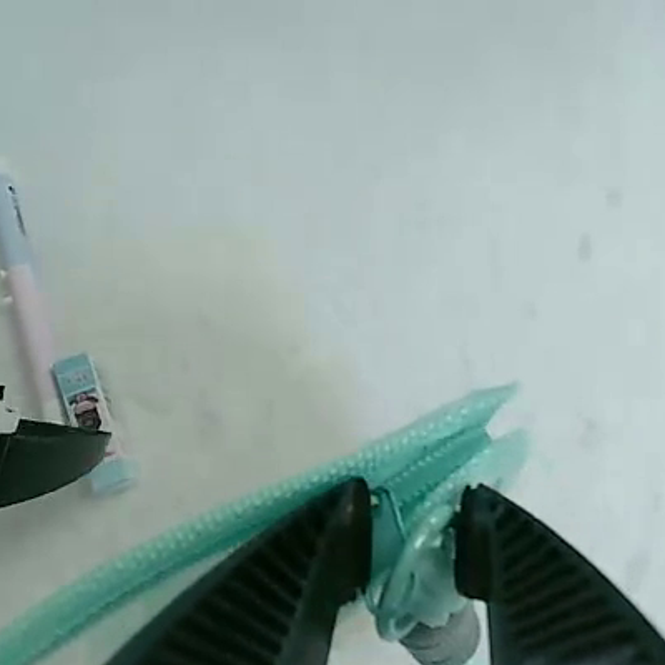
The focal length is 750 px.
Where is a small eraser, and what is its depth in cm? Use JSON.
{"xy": [87, 406], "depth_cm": 31.7}
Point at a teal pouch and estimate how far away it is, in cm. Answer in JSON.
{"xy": [419, 466], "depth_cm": 14.3}
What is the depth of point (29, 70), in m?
0.354
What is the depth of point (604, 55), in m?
0.365
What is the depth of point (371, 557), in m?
0.137
